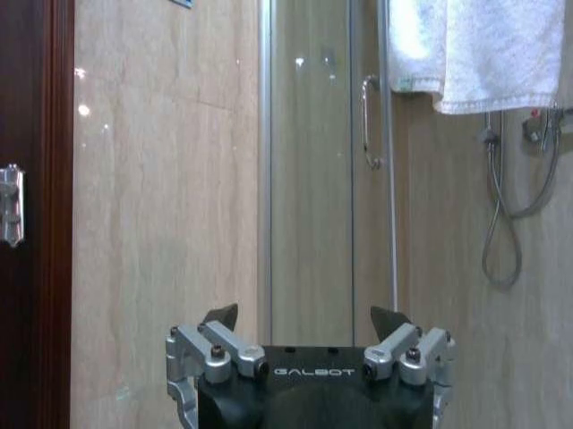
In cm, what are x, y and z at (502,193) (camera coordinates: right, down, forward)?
(82.6, -6.6, 113.2)

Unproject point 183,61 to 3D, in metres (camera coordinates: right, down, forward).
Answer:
(-0.312, -0.339, 0.846)

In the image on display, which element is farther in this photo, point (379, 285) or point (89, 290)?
point (89, 290)

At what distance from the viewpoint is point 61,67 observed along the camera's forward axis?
67.0 centimetres

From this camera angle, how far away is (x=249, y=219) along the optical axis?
943 millimetres

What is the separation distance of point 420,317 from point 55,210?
1.397 metres

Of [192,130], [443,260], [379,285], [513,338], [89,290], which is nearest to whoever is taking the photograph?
[379,285]

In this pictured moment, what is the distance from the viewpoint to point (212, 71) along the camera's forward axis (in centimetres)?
89.5

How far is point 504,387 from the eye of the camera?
3.578 ft

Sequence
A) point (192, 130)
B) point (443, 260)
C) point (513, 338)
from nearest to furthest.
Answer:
1. point (192, 130)
2. point (513, 338)
3. point (443, 260)

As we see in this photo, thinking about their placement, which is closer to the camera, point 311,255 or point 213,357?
point 213,357

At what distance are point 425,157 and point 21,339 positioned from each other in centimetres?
153.6

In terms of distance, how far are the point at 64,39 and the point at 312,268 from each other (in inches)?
28.64

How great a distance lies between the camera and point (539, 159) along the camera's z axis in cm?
104.8

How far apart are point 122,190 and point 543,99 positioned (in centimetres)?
88.5

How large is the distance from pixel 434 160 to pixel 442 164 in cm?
4.3

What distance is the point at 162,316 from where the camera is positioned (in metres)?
0.788

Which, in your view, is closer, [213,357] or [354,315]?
[213,357]

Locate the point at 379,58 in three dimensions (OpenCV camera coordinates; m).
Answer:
(0.199, -0.268, 0.659)

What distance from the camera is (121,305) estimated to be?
2.407 ft

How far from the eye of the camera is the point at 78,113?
27.51 inches

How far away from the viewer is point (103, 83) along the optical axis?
2.394ft

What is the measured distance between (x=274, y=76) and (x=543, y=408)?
126.3 centimetres
